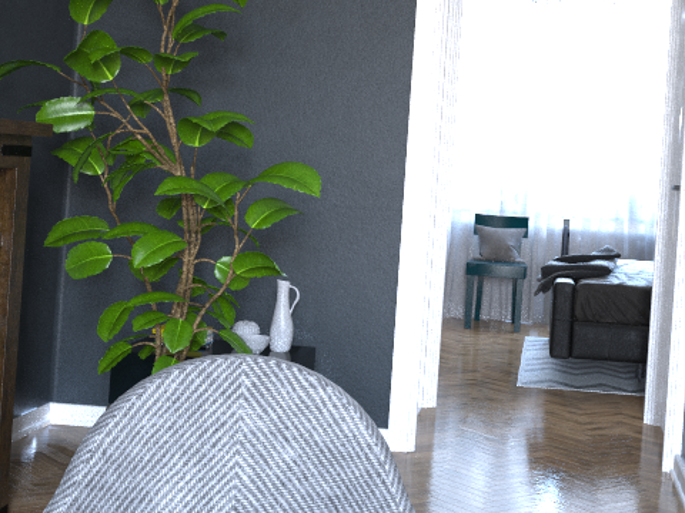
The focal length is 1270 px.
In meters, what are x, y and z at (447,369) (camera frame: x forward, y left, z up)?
(7.06, -0.59, -0.63)

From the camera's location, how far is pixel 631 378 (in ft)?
23.2

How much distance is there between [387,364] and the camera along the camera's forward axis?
16.5 feet

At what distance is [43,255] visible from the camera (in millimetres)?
5044

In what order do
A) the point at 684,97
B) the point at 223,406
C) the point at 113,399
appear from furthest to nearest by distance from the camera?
the point at 684,97 → the point at 113,399 → the point at 223,406

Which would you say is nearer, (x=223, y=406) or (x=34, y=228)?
(x=223, y=406)

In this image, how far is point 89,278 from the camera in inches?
205

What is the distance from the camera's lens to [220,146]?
200 inches

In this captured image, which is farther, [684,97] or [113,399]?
[684,97]

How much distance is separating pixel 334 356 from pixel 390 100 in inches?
40.8

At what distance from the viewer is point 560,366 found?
289 inches

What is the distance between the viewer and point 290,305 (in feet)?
16.7

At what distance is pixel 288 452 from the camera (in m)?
1.92

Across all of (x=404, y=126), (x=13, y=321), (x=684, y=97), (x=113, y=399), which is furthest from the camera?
(x=684, y=97)

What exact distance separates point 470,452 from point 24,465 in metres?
1.66

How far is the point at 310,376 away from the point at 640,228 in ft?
25.2

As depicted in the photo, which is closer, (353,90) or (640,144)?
(353,90)

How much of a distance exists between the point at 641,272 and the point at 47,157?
347cm

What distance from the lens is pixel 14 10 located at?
459 cm

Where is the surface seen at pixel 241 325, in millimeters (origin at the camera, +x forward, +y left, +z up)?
(4834, 371, -256)

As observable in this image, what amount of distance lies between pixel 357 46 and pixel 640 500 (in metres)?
2.03

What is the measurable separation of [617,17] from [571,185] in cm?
137

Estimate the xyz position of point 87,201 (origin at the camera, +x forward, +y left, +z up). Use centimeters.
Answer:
(519, 101, 22)
